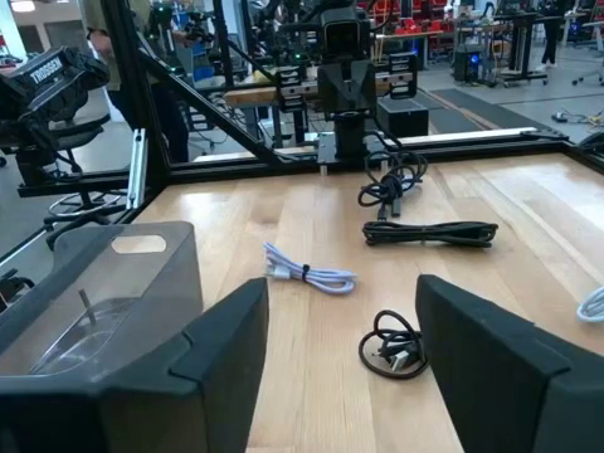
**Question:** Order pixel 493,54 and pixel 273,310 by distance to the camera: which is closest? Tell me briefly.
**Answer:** Pixel 273,310, it seems.

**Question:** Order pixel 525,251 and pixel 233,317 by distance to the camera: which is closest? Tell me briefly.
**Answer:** Pixel 233,317, it seems.

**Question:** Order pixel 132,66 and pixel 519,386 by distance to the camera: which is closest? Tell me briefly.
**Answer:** Pixel 519,386, it seems.

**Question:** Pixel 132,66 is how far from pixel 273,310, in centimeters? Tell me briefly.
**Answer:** ~55.0 cm

